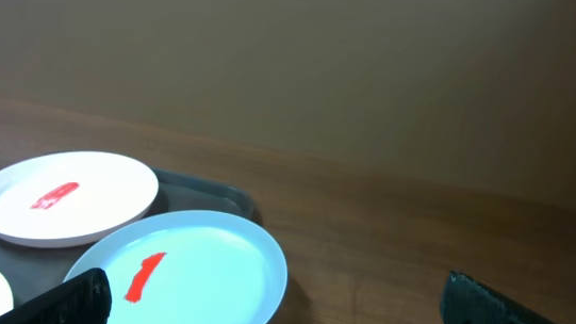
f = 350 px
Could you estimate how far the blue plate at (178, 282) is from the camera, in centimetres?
31 cm
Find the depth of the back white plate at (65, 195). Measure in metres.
0.40 m
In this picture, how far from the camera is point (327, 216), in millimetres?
452 mm
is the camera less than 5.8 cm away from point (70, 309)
No
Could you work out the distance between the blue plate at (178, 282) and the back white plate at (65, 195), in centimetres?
20 cm
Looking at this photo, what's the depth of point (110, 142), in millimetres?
538 mm
